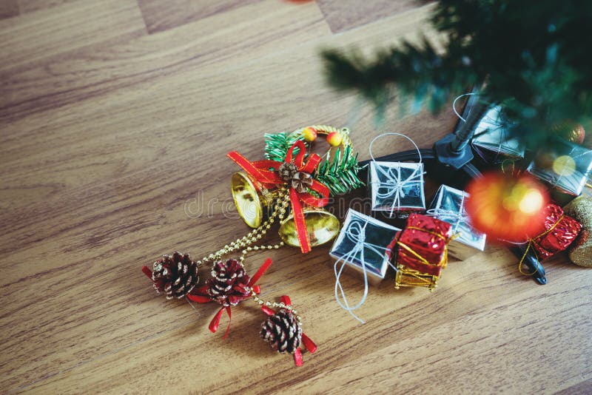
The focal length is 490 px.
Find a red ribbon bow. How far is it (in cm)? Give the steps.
Pixel: (276, 180)
Opposite edges: (236, 152), (310, 248)
Span in pixels = √((310 − 236)² + (248 − 152)²) = 121 px
Real span ≈ 7.0 cm
Depth = focal length × real span / span in pixels = 490 × 7.0 / 121 = 28.3 cm
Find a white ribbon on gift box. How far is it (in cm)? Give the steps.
Pixel: (349, 257)
Opposite edges: (347, 311), (364, 221)
Span in pixels = √((364 − 347)² + (311 − 221)²) = 92 px
Real span ≈ 5.1 cm
Depth = focal length × real span / span in pixels = 490 × 5.1 / 92 = 27.2 cm
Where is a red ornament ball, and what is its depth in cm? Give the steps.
Pixel: (507, 206)
Opposite edges: (467, 200), (543, 211)
Span in pixels = √((543 − 467)² + (211 − 200)²) = 77 px
Real span ≈ 4.4 cm
Depth = focal length × real span / span in pixels = 490 × 4.4 / 77 = 28.0 cm
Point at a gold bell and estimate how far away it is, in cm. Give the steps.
Pixel: (314, 227)
Opposite edges: (279, 232), (338, 223)
Span in pixels = √((338 − 279)² + (232 − 223)²) = 60 px
Real span ≈ 3.6 cm
Depth = focal length × real span / span in pixels = 490 × 3.6 / 60 = 29.4 cm
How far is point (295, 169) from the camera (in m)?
0.275
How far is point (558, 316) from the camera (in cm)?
28.1
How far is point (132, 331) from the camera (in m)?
0.290
